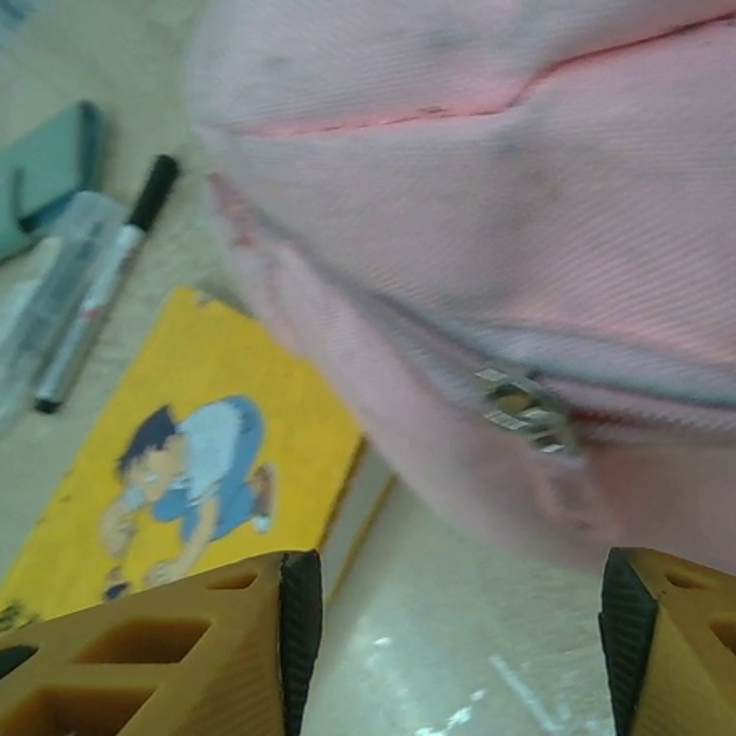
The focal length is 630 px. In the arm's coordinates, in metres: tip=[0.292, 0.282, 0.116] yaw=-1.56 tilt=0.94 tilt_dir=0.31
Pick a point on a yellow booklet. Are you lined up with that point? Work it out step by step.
Yellow booklet: pixel (225, 457)
Spot straight below the gripper: (603, 611)
Gap right in the image ≈ -0.131 m
Gap up in the image ≈ 0.055 m
Image right, in the arm's axes = (cos(yaw), sin(yaw)) = (cos(-1.56), sin(-1.56)) = (0.011, -1.000)
Image up, in the arm's axes = (-sin(yaw), cos(yaw)) = (1.000, 0.011)
Move = gap right * image right + gap up * image up = -0.131 * (0.011, -1.000) + 0.055 * (1.000, 0.011) = (0.054, 0.132) m
Target = tip + move = (0.292, 0.282) + (0.054, 0.132) = (0.346, 0.414) m
Length of the move = sqrt(0.054^2 + 0.132^2) = 0.143 m
Lined up (within 0.02 m)? 0.143 >= 0.02, so no
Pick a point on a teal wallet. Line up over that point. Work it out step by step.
Teal wallet: pixel (16, 192)
Spot straight below the gripper: (603, 611)
Gap right in the image ≈ -0.311 m
Gap up in the image ≈ 0.228 m
Image right, in the arm's axes = (cos(yaw), sin(yaw)) = (cos(-1.56), sin(-1.56)) = (0.011, -1.000)
Image up, in the arm's axes = (-sin(yaw), cos(yaw)) = (1.000, 0.011)
Move = gap right * image right + gap up * image up = -0.311 * (0.011, -1.000) + 0.228 * (1.000, 0.011) = (0.225, 0.314) m
Target = tip + move = (0.292, 0.282) + (0.225, 0.314) = (0.517, 0.596) m
Length of the move = sqrt(0.225^2 + 0.314^2) = 0.386 m
Already lined up (within 0.02 m)? 0.386 >= 0.02, so no
